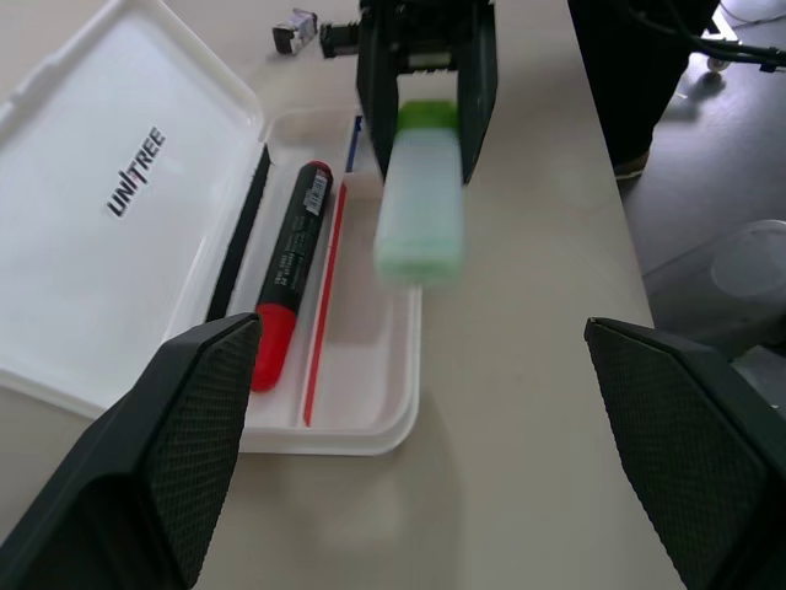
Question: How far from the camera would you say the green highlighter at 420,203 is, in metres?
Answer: 0.156 m

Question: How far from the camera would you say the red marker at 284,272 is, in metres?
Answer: 0.201 m

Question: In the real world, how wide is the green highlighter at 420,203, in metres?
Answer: 0.026 m

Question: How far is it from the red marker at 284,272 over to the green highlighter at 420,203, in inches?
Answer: 2.9 in

